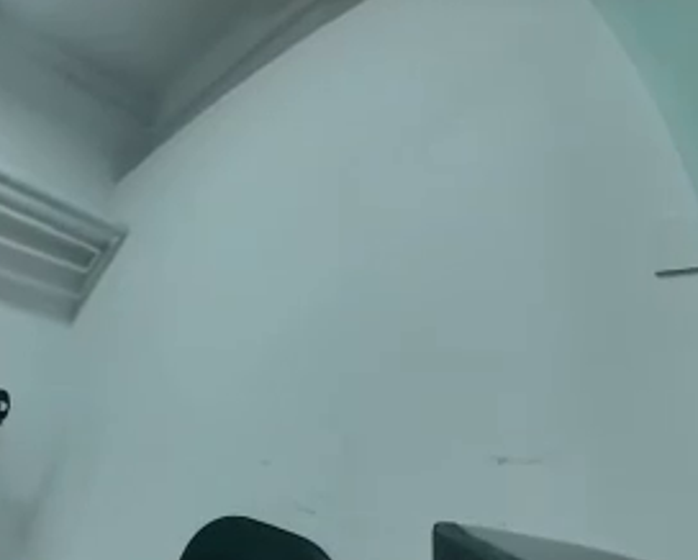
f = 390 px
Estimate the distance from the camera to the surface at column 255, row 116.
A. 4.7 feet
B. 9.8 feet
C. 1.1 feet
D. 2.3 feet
A. 4.7 feet

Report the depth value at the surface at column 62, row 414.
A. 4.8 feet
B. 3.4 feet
A. 4.8 feet

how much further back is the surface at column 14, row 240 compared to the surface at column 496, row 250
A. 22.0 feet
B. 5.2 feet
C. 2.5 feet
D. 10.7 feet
C. 2.5 feet

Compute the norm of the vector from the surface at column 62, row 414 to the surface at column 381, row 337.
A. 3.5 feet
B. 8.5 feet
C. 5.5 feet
C. 5.5 feet

